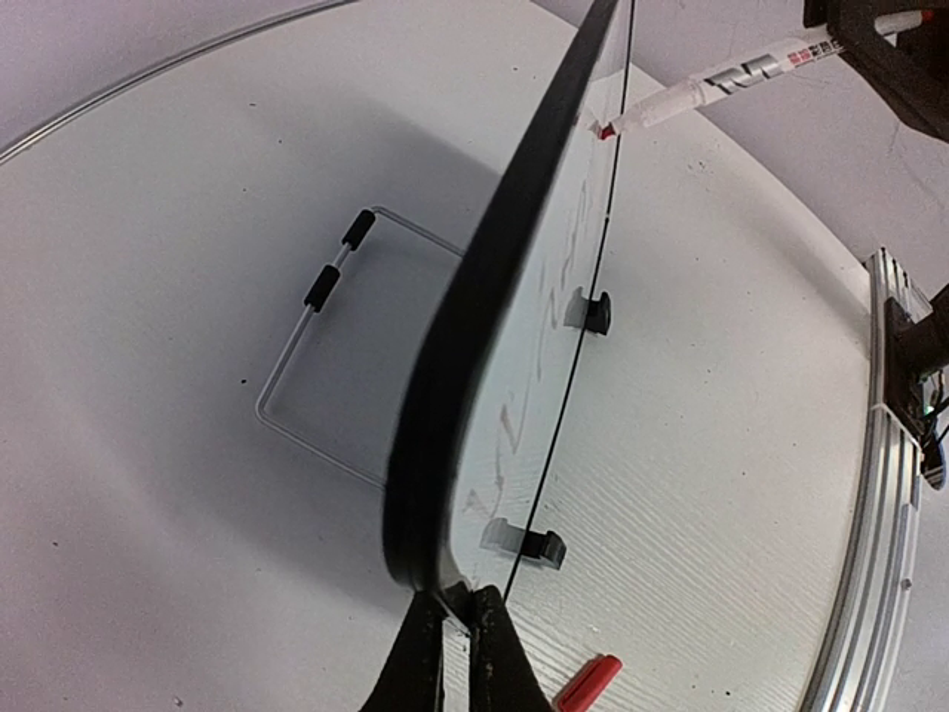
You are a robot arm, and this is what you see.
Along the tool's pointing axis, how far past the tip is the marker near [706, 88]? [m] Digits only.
0.082
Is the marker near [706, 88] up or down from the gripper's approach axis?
up
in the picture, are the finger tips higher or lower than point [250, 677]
higher
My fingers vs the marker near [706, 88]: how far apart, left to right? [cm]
7.1 to the right
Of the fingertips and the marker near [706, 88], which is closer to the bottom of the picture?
the fingertips
